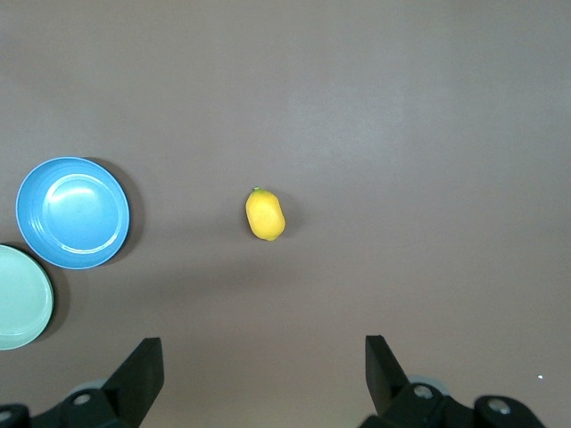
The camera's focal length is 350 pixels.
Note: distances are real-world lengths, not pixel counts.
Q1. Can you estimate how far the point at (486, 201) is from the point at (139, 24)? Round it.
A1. Looks like 0.67 m.

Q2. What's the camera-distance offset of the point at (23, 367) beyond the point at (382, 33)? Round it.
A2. About 0.09 m.

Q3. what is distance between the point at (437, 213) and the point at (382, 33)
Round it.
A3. Somewhere around 0.32 m.

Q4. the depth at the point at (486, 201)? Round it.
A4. It's about 0.61 m away.

